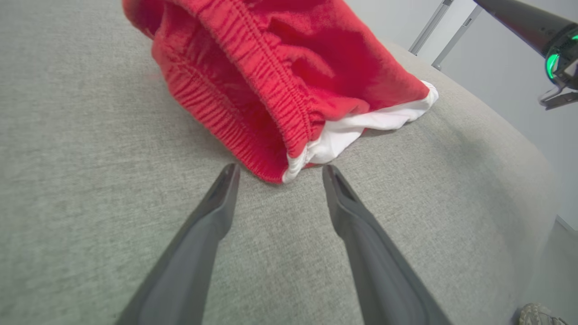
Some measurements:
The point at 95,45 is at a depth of 156 millimeters.
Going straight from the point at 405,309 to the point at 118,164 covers 129 millimeters.
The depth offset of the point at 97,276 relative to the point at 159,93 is -64 millimeters.
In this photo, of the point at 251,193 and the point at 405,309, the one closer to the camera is the point at 405,309.
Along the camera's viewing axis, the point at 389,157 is 184 millimeters out.
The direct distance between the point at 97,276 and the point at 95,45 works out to 164 millimeters.
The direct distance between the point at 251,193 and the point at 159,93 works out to 93 millimeters.
